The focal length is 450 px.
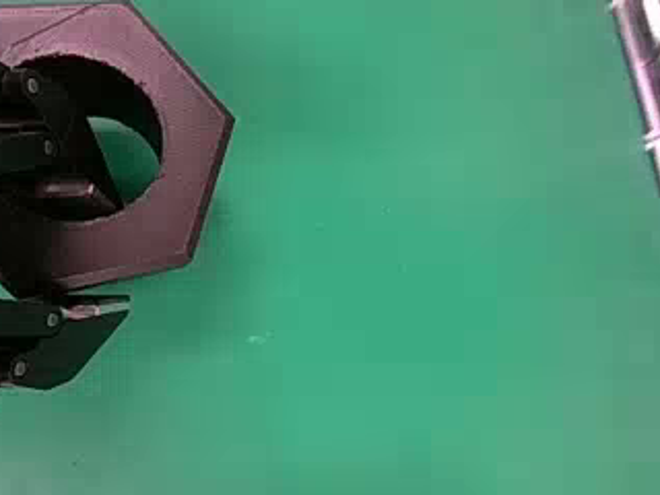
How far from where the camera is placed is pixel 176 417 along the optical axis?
0.32m

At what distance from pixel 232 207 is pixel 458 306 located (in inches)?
8.30

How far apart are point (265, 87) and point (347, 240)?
15.6 centimetres

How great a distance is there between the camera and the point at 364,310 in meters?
0.37

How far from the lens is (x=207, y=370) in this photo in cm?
33.4

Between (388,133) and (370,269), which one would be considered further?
(388,133)

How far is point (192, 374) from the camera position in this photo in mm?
331

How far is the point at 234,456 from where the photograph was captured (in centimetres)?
32.6

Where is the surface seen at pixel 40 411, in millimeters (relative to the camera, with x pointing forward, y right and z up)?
(301, -205, -116)

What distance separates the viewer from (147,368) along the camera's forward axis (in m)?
0.33

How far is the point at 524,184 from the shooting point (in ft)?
1.40

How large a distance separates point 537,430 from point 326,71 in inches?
14.38

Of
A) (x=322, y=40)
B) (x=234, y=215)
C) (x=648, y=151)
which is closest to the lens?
(x=234, y=215)

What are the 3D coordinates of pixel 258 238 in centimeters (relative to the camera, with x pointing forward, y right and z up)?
(36.6, -5.9, 0.8)

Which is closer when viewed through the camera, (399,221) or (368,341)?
(368,341)

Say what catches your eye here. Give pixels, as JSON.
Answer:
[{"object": "nut", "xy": [180, 180]}]

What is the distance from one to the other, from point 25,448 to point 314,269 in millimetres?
244

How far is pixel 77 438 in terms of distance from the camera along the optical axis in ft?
1.00
